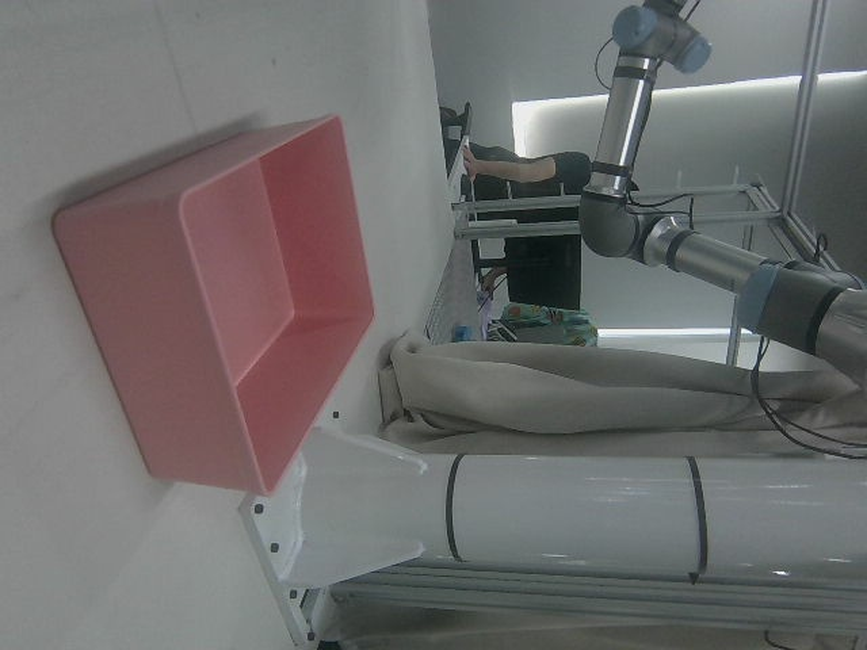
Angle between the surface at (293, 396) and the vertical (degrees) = 0
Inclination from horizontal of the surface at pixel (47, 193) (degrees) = 0
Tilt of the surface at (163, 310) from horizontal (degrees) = 86
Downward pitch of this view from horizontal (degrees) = 12
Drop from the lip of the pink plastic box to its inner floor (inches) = 4
